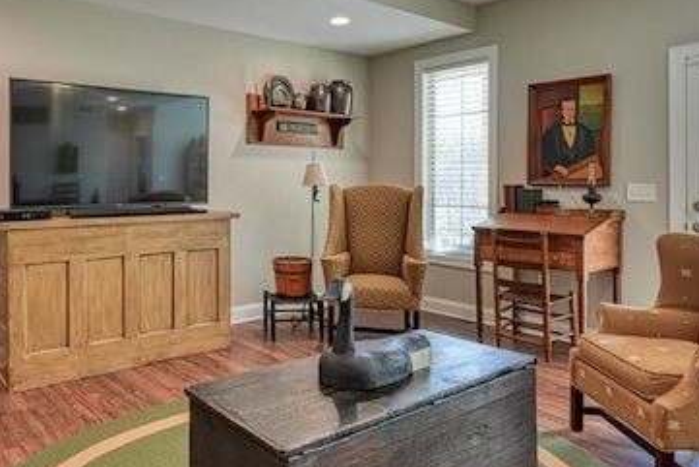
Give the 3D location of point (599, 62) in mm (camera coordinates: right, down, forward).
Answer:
(1674, -1196, 4175)

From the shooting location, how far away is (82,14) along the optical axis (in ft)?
11.3

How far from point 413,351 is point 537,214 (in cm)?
267

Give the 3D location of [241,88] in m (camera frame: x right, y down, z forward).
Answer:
(-0.91, -1.20, 4.47)

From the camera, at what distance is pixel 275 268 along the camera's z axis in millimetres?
4450

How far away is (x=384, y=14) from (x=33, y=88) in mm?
2493

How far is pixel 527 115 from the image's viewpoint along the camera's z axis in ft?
14.9

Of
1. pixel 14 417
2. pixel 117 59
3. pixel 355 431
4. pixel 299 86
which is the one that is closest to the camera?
pixel 355 431

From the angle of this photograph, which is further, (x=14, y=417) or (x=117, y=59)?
(x=117, y=59)

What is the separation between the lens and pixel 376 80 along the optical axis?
5.51 meters

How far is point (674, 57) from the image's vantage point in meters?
3.84

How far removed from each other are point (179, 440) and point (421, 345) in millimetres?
1257

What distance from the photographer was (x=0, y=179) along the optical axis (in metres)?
3.16

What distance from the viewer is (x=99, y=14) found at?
11.6 feet

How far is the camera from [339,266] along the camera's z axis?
424 centimetres

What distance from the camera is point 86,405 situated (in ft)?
9.30

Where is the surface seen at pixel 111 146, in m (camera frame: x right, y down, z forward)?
(-1.58, -0.57, 3.46)

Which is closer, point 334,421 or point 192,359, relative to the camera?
point 334,421

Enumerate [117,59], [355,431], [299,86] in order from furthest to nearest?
[299,86] → [117,59] → [355,431]

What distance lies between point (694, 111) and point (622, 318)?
164 cm

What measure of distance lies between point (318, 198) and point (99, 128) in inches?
87.6

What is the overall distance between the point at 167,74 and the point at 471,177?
2672mm
